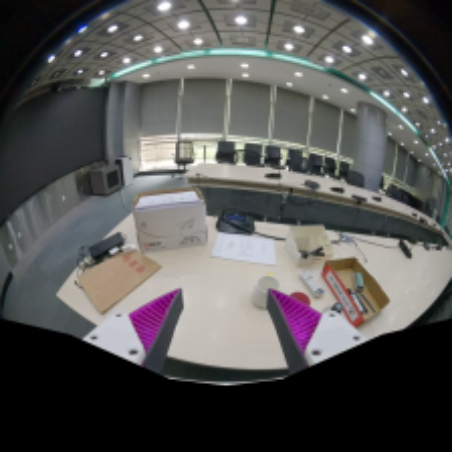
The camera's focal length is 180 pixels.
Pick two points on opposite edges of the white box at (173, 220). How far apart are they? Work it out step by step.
Physical span ≈ 29.9 cm
Endpoints: (136, 224), (205, 217)
Span in the image = sqrt((205 - 136)^2 + (224 - 217)^2) = 69 px
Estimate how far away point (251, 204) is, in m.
2.27
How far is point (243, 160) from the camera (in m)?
4.65
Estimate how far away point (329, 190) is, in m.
1.99
